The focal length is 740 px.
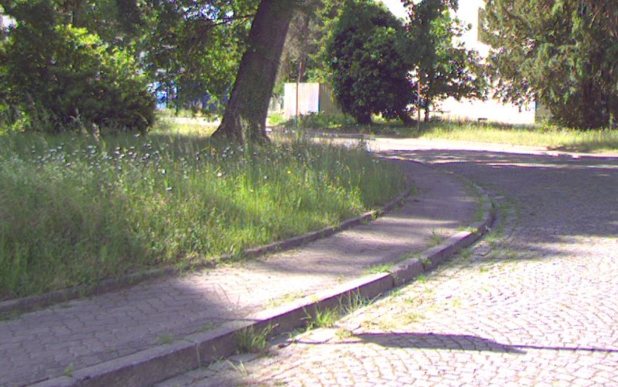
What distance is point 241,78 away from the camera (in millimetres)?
19309

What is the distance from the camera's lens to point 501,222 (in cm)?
996

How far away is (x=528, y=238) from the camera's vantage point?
8951mm

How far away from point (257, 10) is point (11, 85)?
934 cm

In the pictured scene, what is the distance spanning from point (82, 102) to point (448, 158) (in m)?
11.4

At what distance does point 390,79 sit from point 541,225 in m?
28.6

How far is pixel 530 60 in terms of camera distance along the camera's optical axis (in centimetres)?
3205

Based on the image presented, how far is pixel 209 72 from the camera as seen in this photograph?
19737 mm

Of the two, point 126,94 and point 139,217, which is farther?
point 126,94

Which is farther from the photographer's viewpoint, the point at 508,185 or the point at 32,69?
the point at 32,69

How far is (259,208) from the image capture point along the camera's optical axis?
27.2 ft

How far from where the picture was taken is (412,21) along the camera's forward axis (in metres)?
13.9

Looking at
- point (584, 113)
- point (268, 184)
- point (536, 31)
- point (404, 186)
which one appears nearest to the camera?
point (268, 184)

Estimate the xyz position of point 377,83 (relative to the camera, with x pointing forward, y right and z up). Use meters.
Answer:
(37.09, 3.43, 5.32)

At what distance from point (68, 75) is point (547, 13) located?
20.1m

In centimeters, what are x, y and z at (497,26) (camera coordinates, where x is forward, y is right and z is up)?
(3401, 877, 745)

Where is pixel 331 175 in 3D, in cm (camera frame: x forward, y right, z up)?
(1052, 31, 25)

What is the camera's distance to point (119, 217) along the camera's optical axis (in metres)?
6.80

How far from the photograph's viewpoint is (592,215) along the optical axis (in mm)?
10776

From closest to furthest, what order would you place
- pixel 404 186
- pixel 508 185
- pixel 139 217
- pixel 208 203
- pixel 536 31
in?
pixel 139 217 < pixel 208 203 < pixel 404 186 < pixel 508 185 < pixel 536 31

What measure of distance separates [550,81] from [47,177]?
92.7 feet

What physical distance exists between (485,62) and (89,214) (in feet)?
106

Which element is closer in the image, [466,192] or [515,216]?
[515,216]
